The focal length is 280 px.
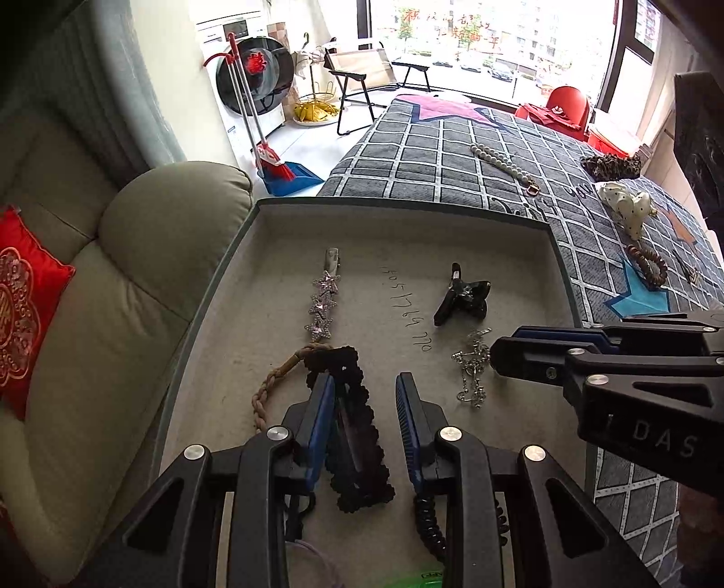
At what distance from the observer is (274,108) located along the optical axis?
1371mm

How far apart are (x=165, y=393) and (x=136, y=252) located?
21.7 centimetres

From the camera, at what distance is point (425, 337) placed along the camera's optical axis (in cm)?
15.5

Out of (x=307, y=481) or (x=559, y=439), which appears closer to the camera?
(x=307, y=481)

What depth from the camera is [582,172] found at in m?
0.27

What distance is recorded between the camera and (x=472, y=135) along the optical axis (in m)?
0.30

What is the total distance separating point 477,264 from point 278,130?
189.6 centimetres

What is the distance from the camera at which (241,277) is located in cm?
16.9

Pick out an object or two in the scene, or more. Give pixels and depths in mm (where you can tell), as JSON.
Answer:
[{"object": "black scalloped hair clip", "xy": [358, 434], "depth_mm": 118}, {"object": "brown bead bracelet", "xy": [647, 267]}]

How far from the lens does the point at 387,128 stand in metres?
0.31

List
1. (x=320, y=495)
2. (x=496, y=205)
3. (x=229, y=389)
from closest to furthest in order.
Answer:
(x=320, y=495), (x=229, y=389), (x=496, y=205)

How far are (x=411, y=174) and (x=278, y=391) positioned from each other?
0.22 m

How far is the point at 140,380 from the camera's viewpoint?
28.1cm

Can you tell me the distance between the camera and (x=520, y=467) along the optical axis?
0.205 feet

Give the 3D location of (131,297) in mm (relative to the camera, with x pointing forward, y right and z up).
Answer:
(285, -321, 17)

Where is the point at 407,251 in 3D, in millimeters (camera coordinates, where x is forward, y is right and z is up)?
(183, 28, 39)

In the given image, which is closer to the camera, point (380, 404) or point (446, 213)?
point (380, 404)

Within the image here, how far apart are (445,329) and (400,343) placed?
0.03 metres
